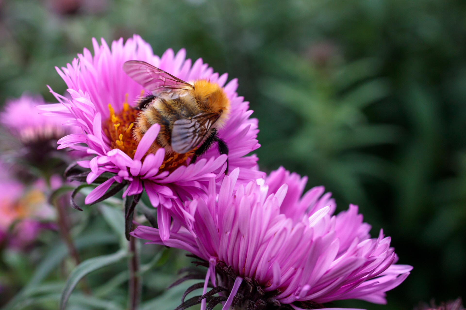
Between the spot at (240, 138) and the bumblebee @ (179, 111), how far is it? In m, please.
Answer:
0.010 metres
Between the spot at (170, 161) and the spot at (215, 141), how far is it? In m, please.
Answer:
0.007 metres
what is distance of the bumblebee to the camera
A: 0.081 metres
B: 0.047 metres
Answer:
A
